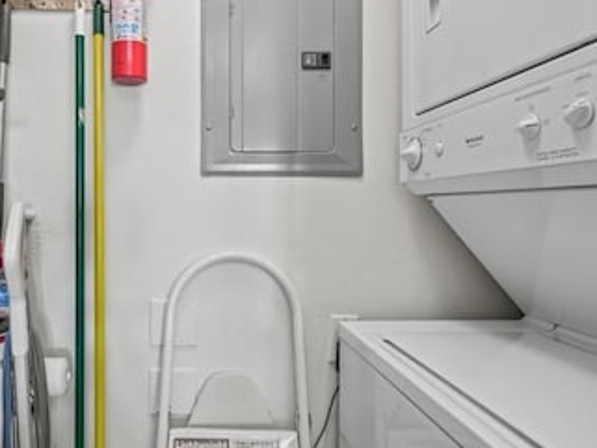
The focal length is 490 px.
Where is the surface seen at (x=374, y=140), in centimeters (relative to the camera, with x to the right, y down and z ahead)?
(18, -22, 135)

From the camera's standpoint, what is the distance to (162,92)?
1222 mm

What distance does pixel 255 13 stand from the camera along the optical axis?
1.25 meters

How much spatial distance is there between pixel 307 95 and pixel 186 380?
80 centimetres

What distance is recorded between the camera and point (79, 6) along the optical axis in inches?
44.4

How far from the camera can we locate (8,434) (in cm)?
95

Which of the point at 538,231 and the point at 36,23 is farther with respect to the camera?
the point at 36,23

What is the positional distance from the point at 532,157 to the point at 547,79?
106 millimetres

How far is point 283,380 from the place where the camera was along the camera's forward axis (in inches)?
51.7

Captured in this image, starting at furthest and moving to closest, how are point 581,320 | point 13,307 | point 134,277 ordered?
point 134,277
point 581,320
point 13,307

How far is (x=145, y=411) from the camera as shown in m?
1.25

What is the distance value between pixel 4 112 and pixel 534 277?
1252mm

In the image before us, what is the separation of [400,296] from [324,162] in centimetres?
40

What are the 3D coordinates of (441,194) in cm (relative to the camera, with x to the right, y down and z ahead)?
(30, -7, 117)

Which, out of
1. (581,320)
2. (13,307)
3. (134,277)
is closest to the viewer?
(13,307)

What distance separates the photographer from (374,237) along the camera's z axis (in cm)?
136

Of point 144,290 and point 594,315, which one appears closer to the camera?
point 594,315

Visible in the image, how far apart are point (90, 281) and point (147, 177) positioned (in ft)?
1.01

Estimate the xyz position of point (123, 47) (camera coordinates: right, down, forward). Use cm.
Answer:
(-43, -43, 111)

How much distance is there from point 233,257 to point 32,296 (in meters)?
0.52

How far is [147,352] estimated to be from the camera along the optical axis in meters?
1.24

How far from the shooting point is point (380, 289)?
1.37 meters

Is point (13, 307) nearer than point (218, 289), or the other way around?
point (13, 307)
